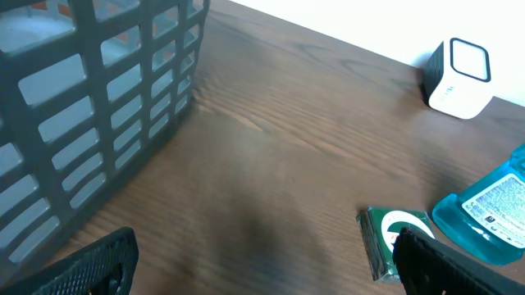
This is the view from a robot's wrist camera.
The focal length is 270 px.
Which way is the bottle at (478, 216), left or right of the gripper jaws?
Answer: Right.
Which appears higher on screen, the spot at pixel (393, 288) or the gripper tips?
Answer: The gripper tips.
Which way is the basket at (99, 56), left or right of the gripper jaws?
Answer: Left.
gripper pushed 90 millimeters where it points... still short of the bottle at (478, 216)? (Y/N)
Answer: Y.
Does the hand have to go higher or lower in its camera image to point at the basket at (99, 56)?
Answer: Up.
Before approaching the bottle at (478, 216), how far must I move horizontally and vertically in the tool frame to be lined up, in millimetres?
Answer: 204 millimeters right and 97 millimeters down.
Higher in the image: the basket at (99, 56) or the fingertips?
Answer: The basket at (99, 56).
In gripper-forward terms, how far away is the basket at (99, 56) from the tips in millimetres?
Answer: About 54 millimeters.
